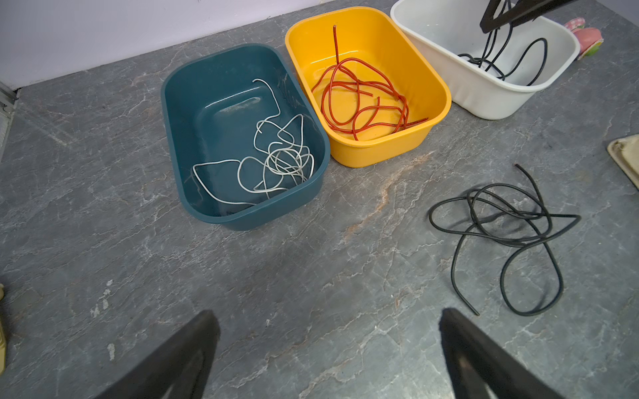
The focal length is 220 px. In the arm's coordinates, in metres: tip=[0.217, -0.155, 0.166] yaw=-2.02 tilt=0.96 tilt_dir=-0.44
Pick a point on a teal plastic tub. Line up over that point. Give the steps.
Teal plastic tub: at (263, 213)
Where the gripper would land: (325, 326)
Offset right in the image ≈ -0.063 m
Offset up in the image ≈ 0.099 m
Image right, in the arm's axes = (cos(yaw), sin(yaw)) = (cos(-2.02), sin(-2.02)) = (-0.434, -0.901)
Image up, in the arm's axes = (-sin(yaw), cos(yaw)) = (0.901, -0.434)
Move = offset right * image right + offset up * image up = -0.063 * (-0.434, -0.901) + 0.099 * (0.901, -0.434) = (0.117, 0.014) m
New position = tip + move = (0.217, -0.155) + (0.117, 0.014) = (0.334, -0.141) m
Length of the move = sqrt(0.117^2 + 0.014^2) = 0.118 m
Lined up to begin with (within 0.02 m)? 0.118 >= 0.02, so no
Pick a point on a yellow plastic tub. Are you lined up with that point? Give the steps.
Yellow plastic tub: at (380, 152)
Where the gripper would land: (325, 326)
Offset right in the image ≈ 0.070 m
Offset up in the image ≈ 0.174 m
Image right, in the arm's axes = (cos(yaw), sin(yaw)) = (cos(-2.02), sin(-2.02)) = (-0.434, -0.901)
Image up, in the arm's axes = (-sin(yaw), cos(yaw)) = (0.901, -0.434)
Move = offset right * image right + offset up * image up = 0.070 * (-0.434, -0.901) + 0.174 * (0.901, -0.434) = (0.126, -0.139) m
New position = tip + move = (0.217, -0.155) + (0.126, -0.139) = (0.343, -0.294) m
Length of the move = sqrt(0.126^2 + (-0.139)^2) = 0.188 m
Lined up (within 0.02 m)? 0.188 >= 0.02, so no
